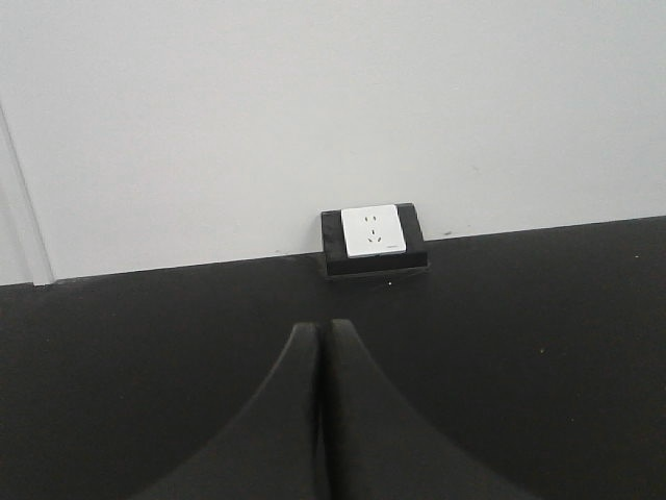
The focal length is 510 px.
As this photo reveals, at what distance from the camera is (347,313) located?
64.3 cm

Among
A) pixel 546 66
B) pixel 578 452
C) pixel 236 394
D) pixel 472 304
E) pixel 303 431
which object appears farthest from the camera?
pixel 546 66

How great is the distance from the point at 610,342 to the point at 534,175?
0.327m

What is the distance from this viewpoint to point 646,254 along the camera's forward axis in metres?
0.718

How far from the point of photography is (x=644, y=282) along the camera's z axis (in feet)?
2.133

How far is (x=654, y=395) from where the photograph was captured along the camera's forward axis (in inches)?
18.35

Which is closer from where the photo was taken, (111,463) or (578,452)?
(578,452)

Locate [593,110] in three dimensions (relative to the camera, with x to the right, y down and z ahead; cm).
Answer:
(40.6, -17.3, 76.6)

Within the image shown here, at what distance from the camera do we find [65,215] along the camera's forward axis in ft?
2.529

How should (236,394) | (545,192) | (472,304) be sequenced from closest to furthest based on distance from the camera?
(236,394)
(472,304)
(545,192)

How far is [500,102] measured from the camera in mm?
752

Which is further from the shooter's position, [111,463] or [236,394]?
[236,394]

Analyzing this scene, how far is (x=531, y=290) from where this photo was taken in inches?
25.92

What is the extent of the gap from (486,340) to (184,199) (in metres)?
0.471

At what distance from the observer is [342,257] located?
732 millimetres

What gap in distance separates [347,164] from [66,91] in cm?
40.3

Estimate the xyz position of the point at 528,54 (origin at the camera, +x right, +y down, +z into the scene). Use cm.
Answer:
(29.3, -24.4, 72.7)

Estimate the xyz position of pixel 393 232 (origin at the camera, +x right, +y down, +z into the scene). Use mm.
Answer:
(108, 7, 752)

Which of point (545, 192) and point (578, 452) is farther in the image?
point (545, 192)

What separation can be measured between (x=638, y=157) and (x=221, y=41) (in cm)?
65.1

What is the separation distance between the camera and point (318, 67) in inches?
28.19

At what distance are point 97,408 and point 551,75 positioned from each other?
2.356 ft

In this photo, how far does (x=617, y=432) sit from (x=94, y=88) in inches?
28.32
